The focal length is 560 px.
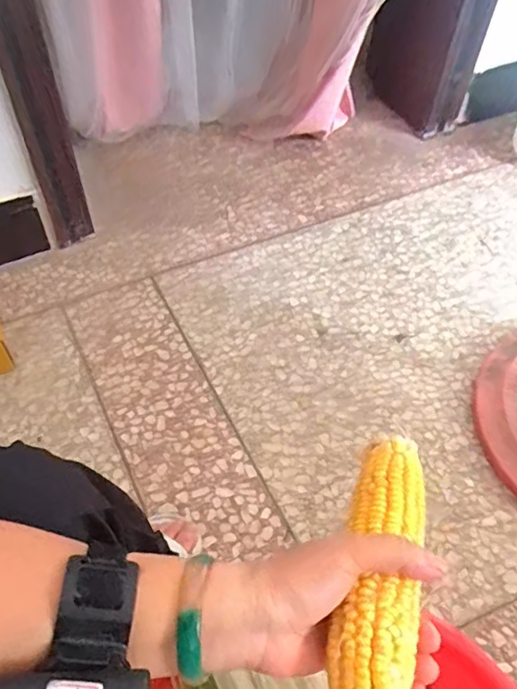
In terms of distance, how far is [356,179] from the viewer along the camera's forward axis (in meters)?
1.209

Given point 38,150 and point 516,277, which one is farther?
point 516,277

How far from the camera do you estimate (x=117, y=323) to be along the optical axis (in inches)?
37.91

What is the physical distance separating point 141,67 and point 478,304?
77.7 cm

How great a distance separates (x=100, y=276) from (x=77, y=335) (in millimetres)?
135

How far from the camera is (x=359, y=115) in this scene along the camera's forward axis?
4.327 ft

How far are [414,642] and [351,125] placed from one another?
3.988 feet

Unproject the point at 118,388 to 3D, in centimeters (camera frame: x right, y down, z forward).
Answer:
(-22.8, 7.2, 88.6)

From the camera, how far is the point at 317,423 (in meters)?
0.857

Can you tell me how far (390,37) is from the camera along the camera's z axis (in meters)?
1.262

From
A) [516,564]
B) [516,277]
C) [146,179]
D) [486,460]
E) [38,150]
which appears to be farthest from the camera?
[146,179]

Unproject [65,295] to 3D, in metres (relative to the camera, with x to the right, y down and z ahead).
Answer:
(-0.349, -0.086, 0.996)

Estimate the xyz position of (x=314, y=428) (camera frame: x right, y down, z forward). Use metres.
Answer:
(0.085, 0.131, 0.853)

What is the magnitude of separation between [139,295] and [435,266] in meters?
0.538

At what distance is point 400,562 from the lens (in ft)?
0.930

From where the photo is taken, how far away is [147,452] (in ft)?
2.678

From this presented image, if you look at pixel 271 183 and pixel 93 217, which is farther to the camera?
pixel 271 183

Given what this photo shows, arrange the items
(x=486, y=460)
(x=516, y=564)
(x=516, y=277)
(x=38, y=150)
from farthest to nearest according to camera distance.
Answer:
1. (x=516, y=277)
2. (x=38, y=150)
3. (x=486, y=460)
4. (x=516, y=564)

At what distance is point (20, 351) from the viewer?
91.1 cm

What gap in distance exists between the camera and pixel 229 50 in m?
1.148

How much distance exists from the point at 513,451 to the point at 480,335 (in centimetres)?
22.1

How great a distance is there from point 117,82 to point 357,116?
0.520 metres
